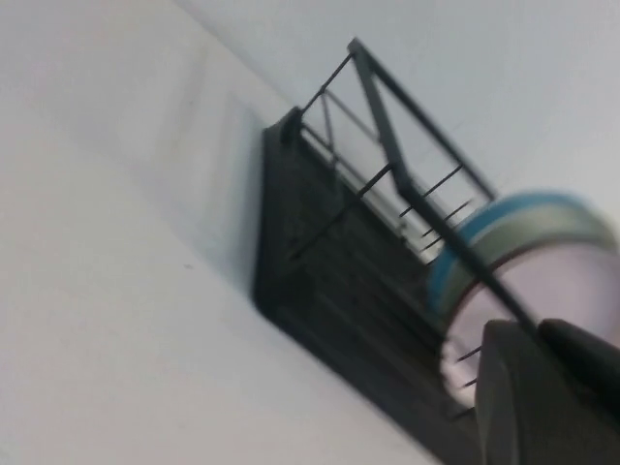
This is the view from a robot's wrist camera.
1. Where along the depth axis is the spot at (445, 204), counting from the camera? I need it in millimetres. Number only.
814
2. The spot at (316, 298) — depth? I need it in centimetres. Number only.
42.0
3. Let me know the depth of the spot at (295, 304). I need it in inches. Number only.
16.4
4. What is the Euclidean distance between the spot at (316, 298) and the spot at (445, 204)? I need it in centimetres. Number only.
44.6
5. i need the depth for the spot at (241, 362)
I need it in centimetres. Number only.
36.7
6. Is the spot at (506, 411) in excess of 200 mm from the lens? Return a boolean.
false
